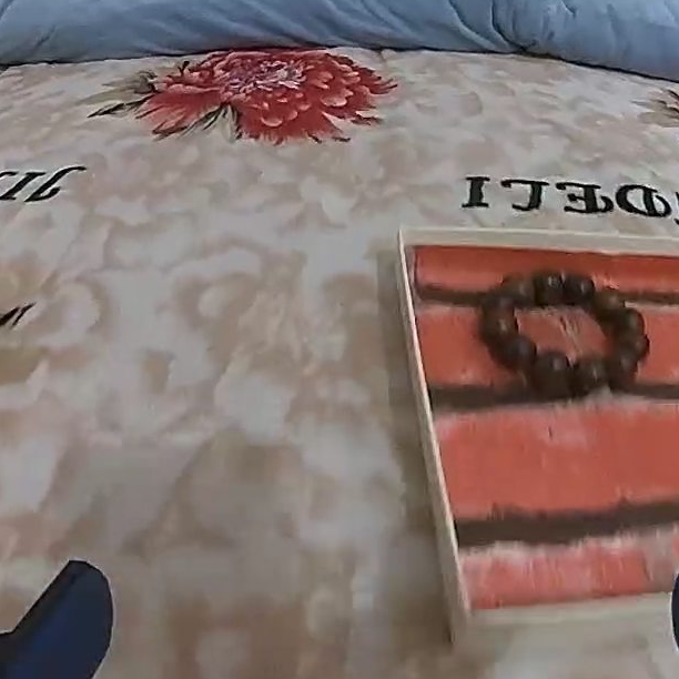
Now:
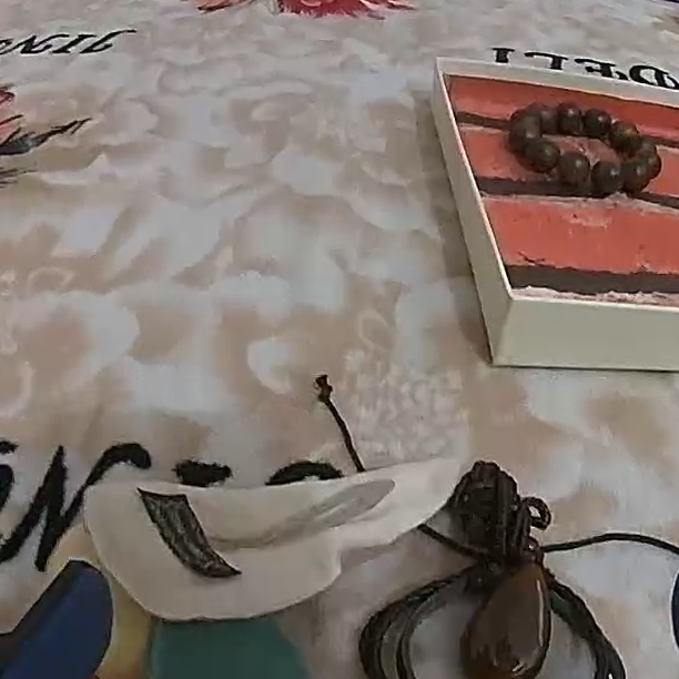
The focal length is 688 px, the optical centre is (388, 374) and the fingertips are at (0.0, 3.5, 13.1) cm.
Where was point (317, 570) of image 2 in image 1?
out of view
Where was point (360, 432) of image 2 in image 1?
out of view
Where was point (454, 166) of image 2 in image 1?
[416, 383]
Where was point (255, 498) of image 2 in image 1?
out of view
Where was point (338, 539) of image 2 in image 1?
out of view
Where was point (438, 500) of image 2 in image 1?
out of view
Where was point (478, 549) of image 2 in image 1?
out of view
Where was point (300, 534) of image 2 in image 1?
out of view
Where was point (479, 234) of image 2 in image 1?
[437, 489]
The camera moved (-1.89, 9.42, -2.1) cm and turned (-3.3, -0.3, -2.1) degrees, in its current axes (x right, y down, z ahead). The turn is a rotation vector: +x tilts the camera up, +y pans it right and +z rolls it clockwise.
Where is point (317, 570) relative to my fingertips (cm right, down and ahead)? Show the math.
Match in image 1: out of view, so can't triangulate
Estimated depth ≈ 18.1 cm
Right of the camera = (x - centre x) * depth / focal length = (317 - 388) * 18.1 / 688 = -1.9 cm
Down from the camera = (y - centre y) * depth / focal length = (570 - 374) * 18.1 / 688 = 5.2 cm
From the fingertips = (right, down, depth) - fingertips = (-1.9, 5.2, 18.1) - (0.0, 3.5, 13.1) = (-1.9, 1.7, 5.0) cm
Is that point where the fingertips would close? no
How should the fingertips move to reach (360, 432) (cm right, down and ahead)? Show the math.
Match in image 1: out of view, so can't triangulate
Estimated depth ≈ 23.8 cm
Right of the camera = (x - centre x) * depth / focal length = (360 - 388) * 23.8 / 688 = -1.0 cm
Down from the camera = (y - centre y) * depth / focal length = (432 - 374) * 23.8 / 688 = 2.0 cm
From the fingertips = (right, down, depth) - fingertips = (-1.0, 2.0, 23.8) - (0.0, 3.5, 13.1) = (-1.0, -1.5, 10.7) cm
Is that point where the fingertips would close? no
